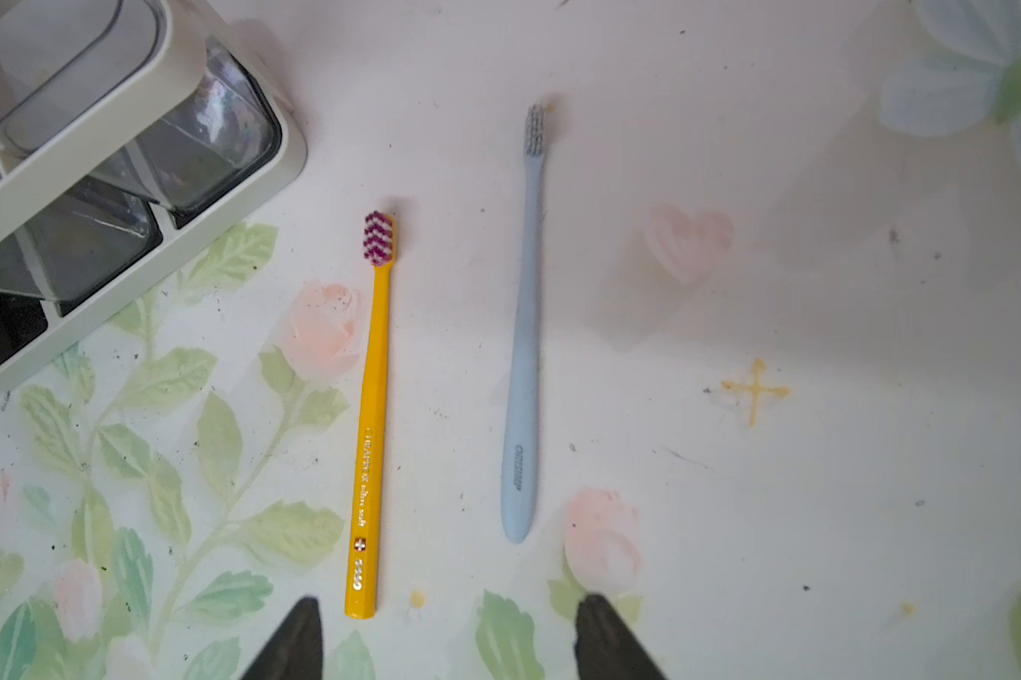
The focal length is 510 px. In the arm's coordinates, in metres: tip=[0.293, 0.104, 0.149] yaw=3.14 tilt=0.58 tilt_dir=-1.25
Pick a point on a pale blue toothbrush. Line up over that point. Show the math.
Pale blue toothbrush: at (519, 441)
Going straight down, the gripper lands at: (512, 474)
Error right in the picture: about 0.003 m
Error up in the picture: about 0.014 m
Picture right, in the arm's axes = (cos(yaw), sin(yaw)) = (cos(3.14), sin(3.14)) = (-1.000, 0.002)
Picture up, in the arm's axes = (-sin(yaw), cos(yaw)) = (-0.002, -1.000)
Move = error right * picture right + error up * picture up = 0.003 * (-1.000, 0.002) + 0.014 * (-0.002, -1.000) = (-0.003, -0.014) m
Target = tip + move = (0.293, 0.104) + (-0.003, -0.014) = (0.290, 0.090) m
Length of the move = sqrt((-0.003)^2 + (-0.014)^2) = 0.014 m
Lined up before moving (within 0.02 m)? 0.014 < 0.02, so yes
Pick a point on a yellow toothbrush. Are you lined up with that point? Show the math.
Yellow toothbrush: at (379, 245)
Going straight down, the gripper lands at: (512, 474)
Error right in the picture: about -0.061 m
Error up in the picture: about 0.098 m
Picture right, in the arm's axes = (cos(yaw), sin(yaw)) = (cos(3.14), sin(3.14)) = (-1.000, 0.002)
Picture up, in the arm's axes = (-sin(yaw), cos(yaw)) = (-0.002, -1.000)
Move = error right * picture right + error up * picture up = -0.061 * (-1.000, 0.002) + 0.098 * (-0.002, -1.000) = (0.061, -0.098) m
Target = tip + move = (0.293, 0.104) + (0.061, -0.098) = (0.354, 0.006) m
Length of the move = sqrt(0.061^2 + (-0.098)^2) = 0.115 m
Lined up (within 0.02 m)? 0.115 >= 0.02, so no
